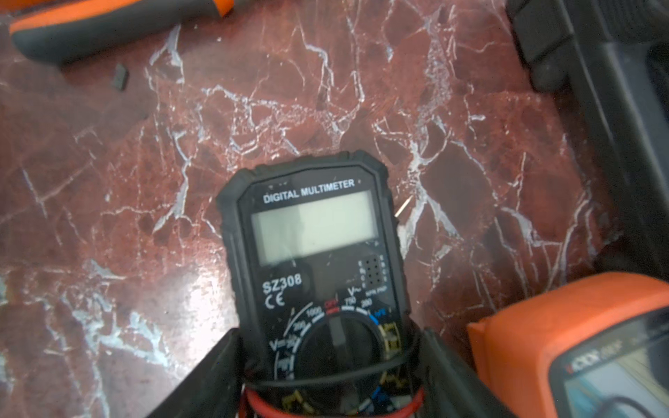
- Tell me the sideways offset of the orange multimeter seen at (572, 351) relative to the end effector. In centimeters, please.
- 8.6 centimeters to the right
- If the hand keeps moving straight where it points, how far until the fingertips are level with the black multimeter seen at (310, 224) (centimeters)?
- 1.2 centimeters
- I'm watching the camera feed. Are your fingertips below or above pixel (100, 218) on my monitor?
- below
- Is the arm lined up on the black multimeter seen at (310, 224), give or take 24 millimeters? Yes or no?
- no
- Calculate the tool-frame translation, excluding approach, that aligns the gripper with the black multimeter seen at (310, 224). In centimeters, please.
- 0.8 centimeters to the left, 4.3 centimeters up
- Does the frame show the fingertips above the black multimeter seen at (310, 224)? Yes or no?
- no
